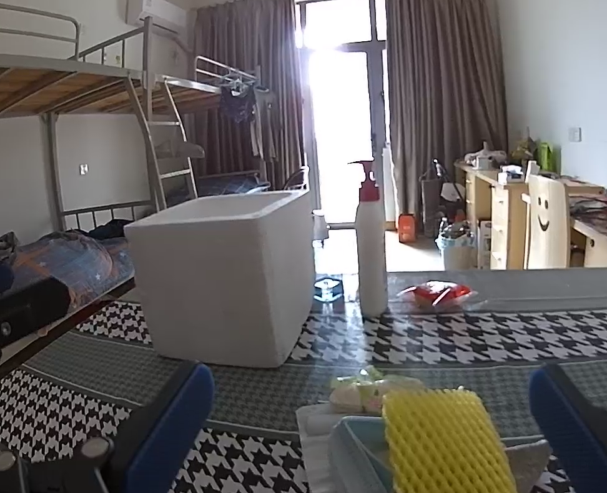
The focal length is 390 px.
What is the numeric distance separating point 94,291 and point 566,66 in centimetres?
250.8

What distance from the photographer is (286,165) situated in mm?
3475

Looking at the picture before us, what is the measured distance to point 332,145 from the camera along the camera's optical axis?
139.74 inches

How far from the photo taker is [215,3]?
3.277m

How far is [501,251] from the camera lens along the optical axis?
66.95 inches

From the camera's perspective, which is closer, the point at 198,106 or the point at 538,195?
the point at 538,195

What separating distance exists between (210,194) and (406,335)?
2954 mm

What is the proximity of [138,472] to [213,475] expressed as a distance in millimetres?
196

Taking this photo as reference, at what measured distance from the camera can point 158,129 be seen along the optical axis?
177.4cm

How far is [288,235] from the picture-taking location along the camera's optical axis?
0.377 metres

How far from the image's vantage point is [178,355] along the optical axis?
0.379 metres

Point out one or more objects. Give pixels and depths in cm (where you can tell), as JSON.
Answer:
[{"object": "yellow foam net", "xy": [448, 458]}, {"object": "red wrapped packet", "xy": [435, 296], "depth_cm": 43.5}, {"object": "light blue cloth", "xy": [360, 465], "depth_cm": 19.0}, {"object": "small green-white packet", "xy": [363, 387], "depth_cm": 26.9}, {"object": "houndstooth table", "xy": [588, 324], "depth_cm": 33.1}, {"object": "white pump bottle", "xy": [371, 262], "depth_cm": 42.9}]

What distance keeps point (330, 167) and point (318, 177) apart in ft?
0.487

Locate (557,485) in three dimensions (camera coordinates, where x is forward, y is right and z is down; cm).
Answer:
(16.3, 15.1, 15.1)

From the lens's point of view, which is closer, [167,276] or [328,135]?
[167,276]

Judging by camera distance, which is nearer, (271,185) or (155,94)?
(155,94)

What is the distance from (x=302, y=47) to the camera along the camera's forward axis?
10.964 feet

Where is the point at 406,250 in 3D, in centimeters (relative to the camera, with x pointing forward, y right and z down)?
(286.0, 79.1, 3.3)
